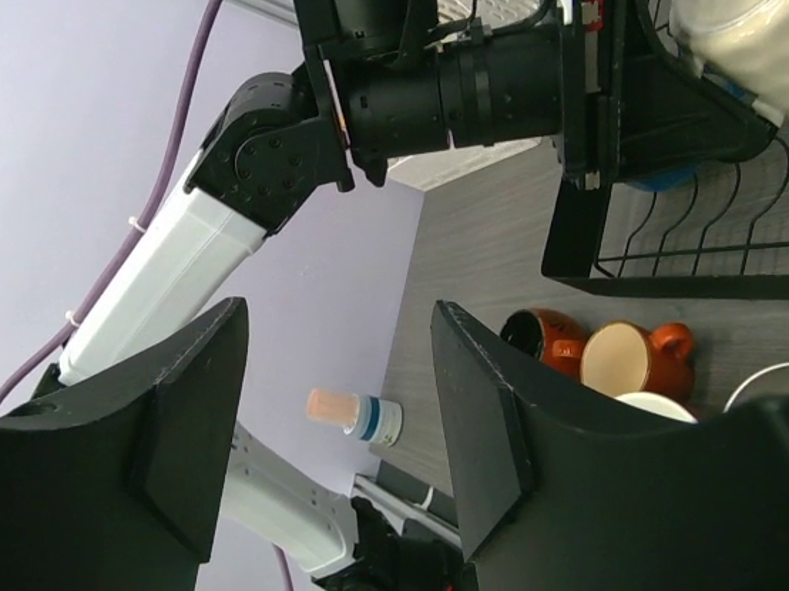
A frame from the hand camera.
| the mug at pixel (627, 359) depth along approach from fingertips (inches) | 4.2 |
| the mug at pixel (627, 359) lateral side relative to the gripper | right |
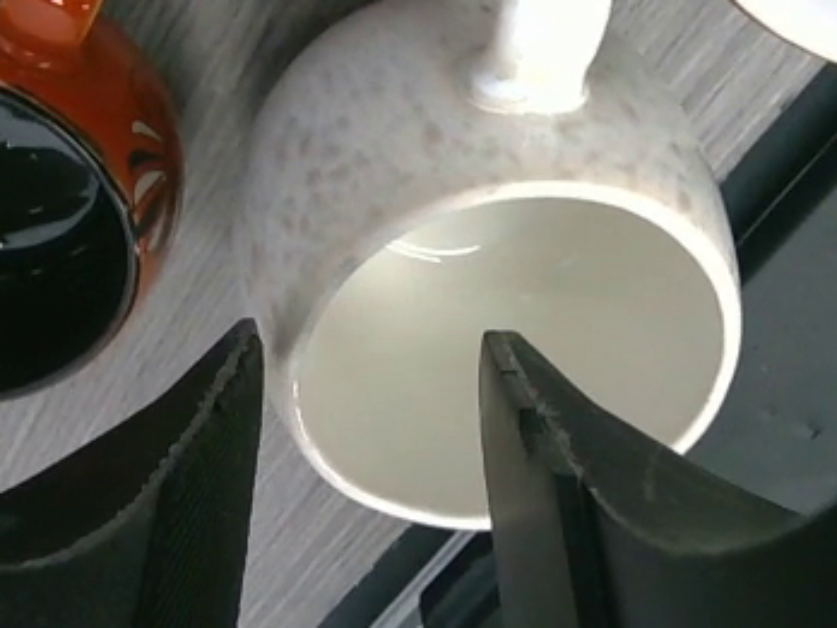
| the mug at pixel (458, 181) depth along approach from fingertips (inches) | 0.5 |
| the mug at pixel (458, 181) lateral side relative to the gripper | right |
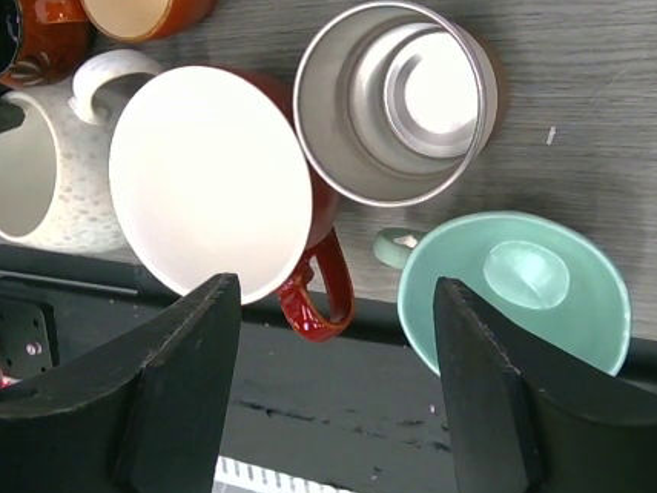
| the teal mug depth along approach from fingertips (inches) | 3.5 |
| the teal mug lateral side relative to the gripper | right |
